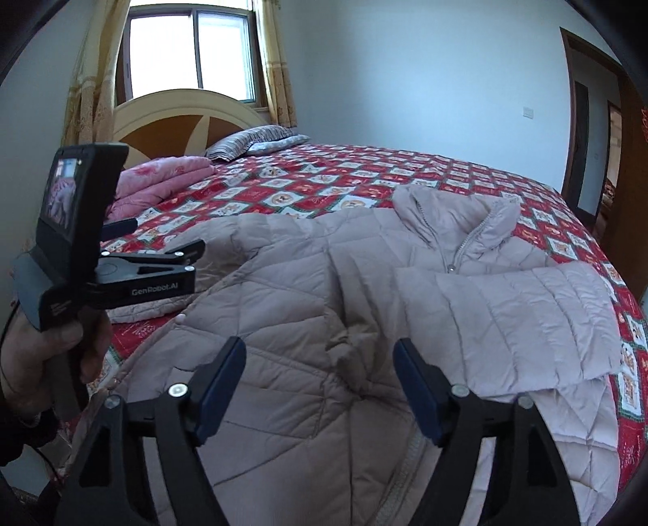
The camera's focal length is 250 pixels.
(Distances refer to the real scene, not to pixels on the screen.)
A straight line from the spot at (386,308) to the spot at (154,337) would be 0.23 meters long.
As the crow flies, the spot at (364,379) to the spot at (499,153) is 2.28 meters.
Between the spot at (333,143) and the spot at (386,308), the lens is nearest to the spot at (386,308).
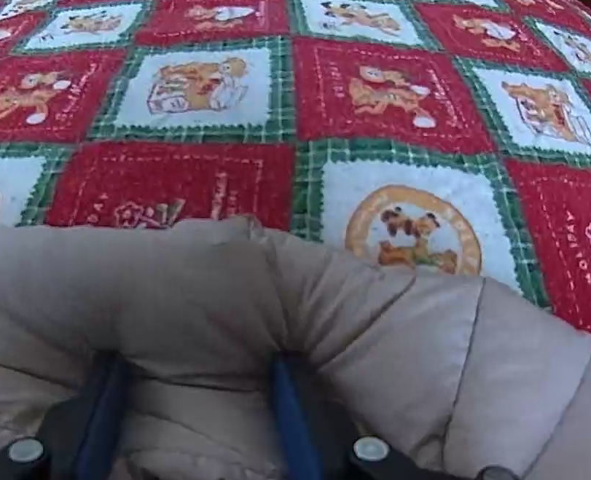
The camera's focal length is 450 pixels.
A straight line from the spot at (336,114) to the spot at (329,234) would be 0.07 meters long.
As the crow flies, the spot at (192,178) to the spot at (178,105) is 0.05 meters.
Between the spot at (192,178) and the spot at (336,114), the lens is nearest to the spot at (192,178).
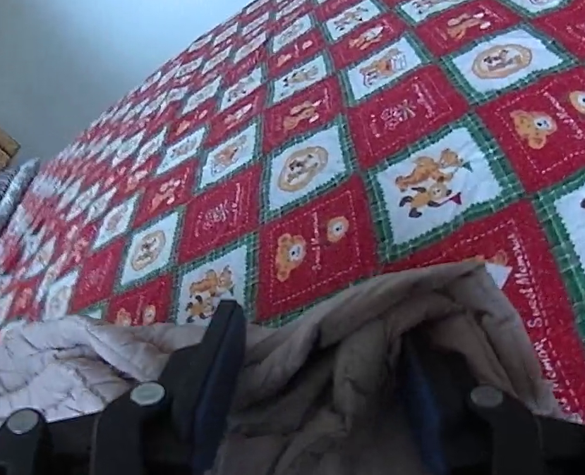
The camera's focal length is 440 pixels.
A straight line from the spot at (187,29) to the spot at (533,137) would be 2.05 meters long.
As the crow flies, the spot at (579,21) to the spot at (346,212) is 0.27 meters.
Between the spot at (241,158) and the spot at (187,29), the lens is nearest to the spot at (241,158).
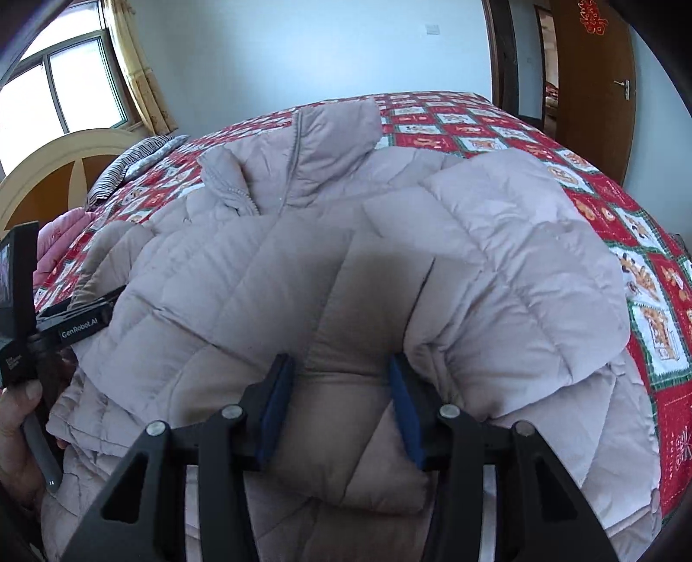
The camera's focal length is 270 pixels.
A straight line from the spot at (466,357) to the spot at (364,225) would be 0.10 meters long.
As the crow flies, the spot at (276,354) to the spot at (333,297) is 0.04 meters.
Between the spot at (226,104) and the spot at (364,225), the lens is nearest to the spot at (364,225).
